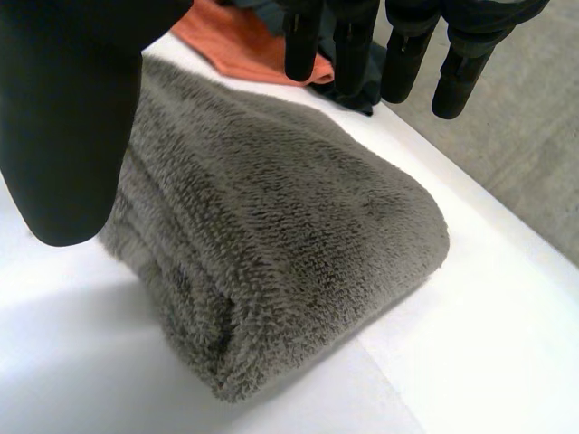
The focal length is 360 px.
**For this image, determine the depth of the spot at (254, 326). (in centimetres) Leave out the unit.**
11.8

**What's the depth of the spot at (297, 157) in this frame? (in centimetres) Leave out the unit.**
18.8

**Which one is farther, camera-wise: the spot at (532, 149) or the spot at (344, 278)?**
spot at (532, 149)

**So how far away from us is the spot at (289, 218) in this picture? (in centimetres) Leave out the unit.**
15.4

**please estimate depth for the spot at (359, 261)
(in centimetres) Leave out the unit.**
16.2

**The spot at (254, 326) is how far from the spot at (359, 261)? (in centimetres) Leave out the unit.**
6.4

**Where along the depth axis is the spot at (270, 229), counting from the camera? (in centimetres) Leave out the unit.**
14.4

